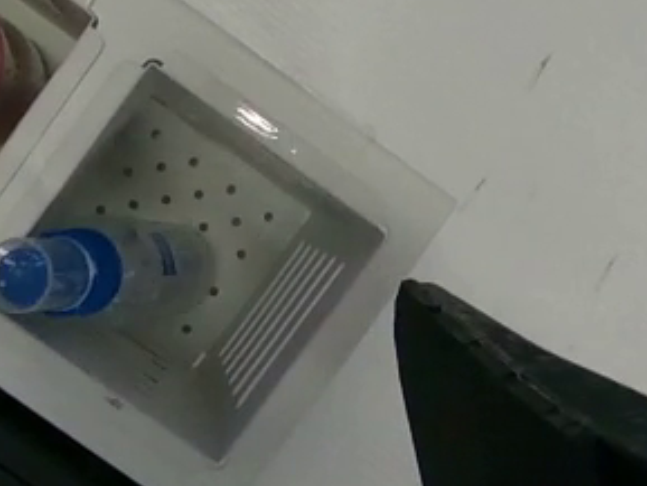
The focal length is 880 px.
<question>Could you estimate how far the spot at (551, 442) is from the camera? I need it in inches.</question>
<answer>3.6 inches.</answer>
<question>Quick one: how much further out is the spot at (383, 243) than the spot at (563, 390)? I need it in inches.</question>
<answer>5.2 inches.</answer>
<question>Q: distance between the spot at (383, 243) and the spot at (455, 446)? I need it in inches.</question>
<answer>4.5 inches.</answer>
<question>Estimate how far the spot at (135, 325) lies from the spot at (563, 390) in the physical scene. I need it in inches.</question>
<answer>9.9 inches.</answer>
<question>dist the spot at (607, 404) to the spot at (211, 104)? I need it in inches.</question>
<answer>5.8 inches.</answer>
<question>Find which of the spot at (607, 404) and the spot at (211, 104) lies farther from the camera.</question>
<answer>The spot at (211, 104).</answer>
<question>What is the distance between the camera and the spot at (455, 446)? I need it in inches.</question>
<answer>4.8 inches.</answer>
<question>In this picture, how far from the camera is the spot at (135, 325)? I need it in inches.</question>
<answer>13.0 inches.</answer>
